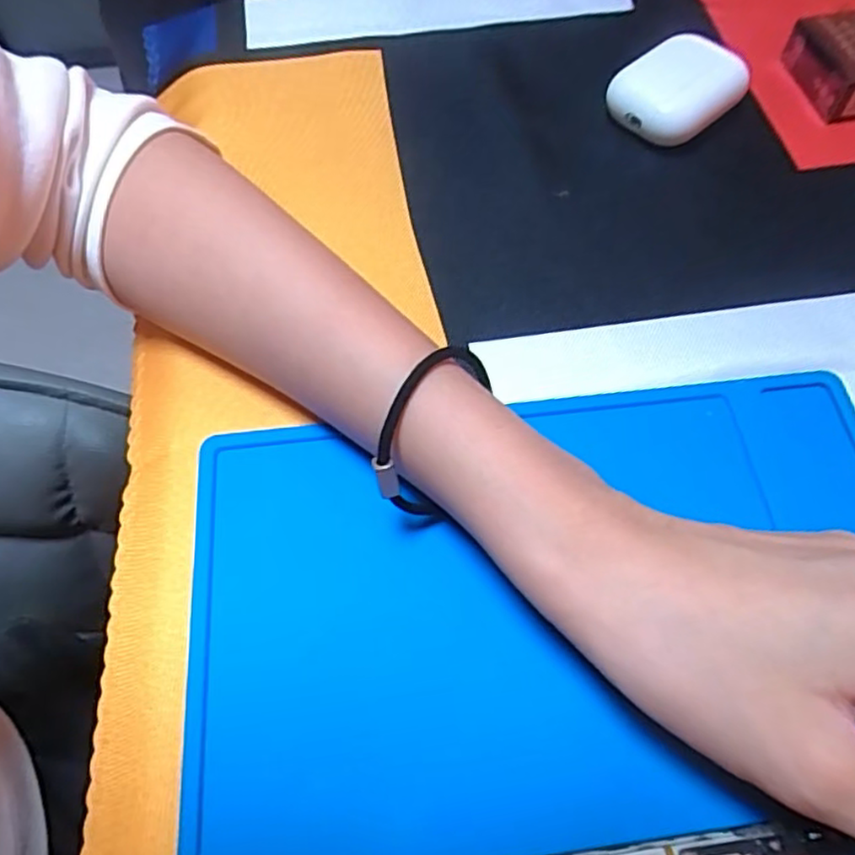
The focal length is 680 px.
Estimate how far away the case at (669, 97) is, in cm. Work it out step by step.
Edge pixels: (625, 129), (730, 51)
Physical size ≈ 6.0 cm
Size in the image = √((730 − 625)² + (129 − 51)²) = 131 px
Distance = focal length × physical size ÷ size in the image = 680 × 6.0 ÷ 131 = 31.1 cm
